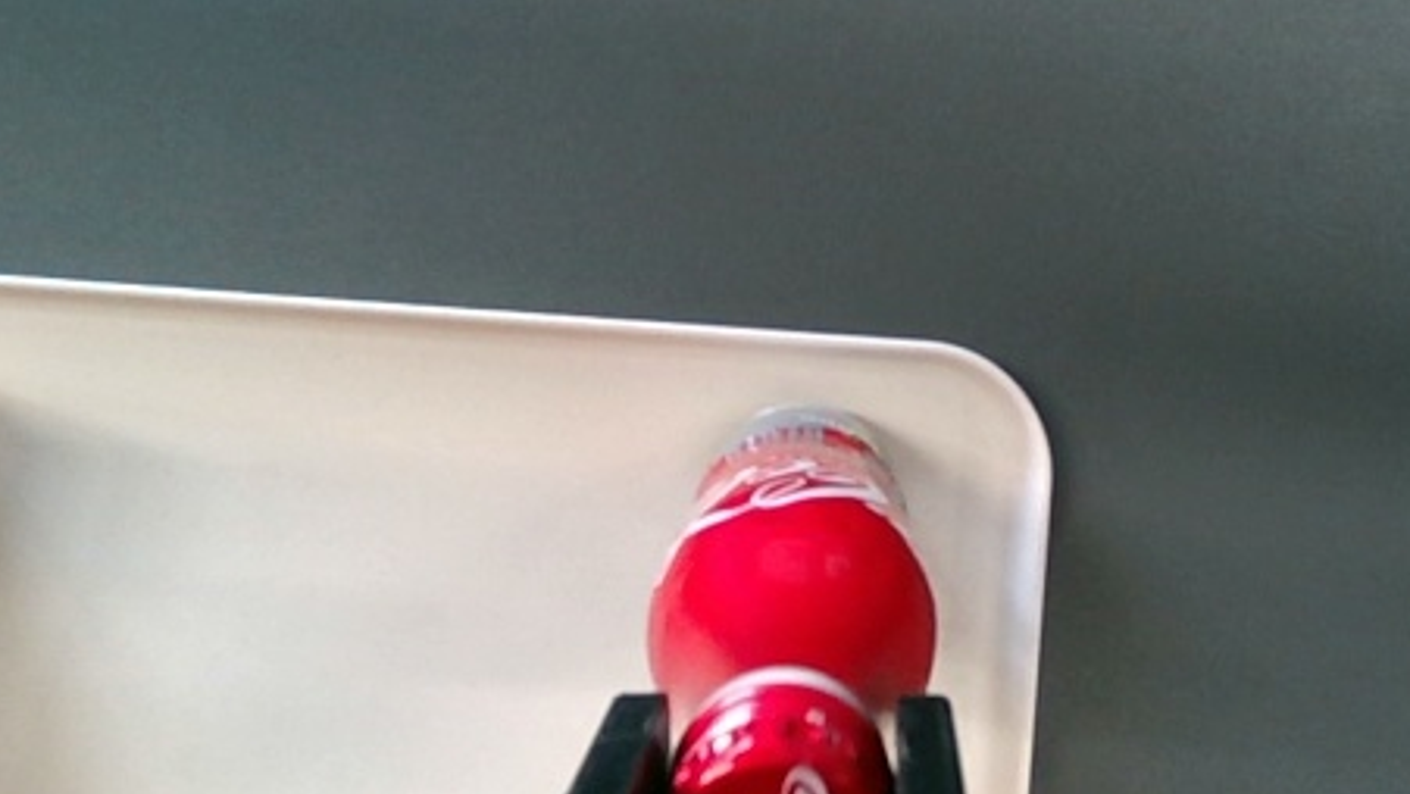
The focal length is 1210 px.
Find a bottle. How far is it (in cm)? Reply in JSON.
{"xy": [795, 611], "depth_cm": 16.0}
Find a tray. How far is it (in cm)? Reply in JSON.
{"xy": [279, 579], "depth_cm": 32.6}
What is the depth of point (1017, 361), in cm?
32.9
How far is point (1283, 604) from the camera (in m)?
0.33
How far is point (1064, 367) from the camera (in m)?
0.33
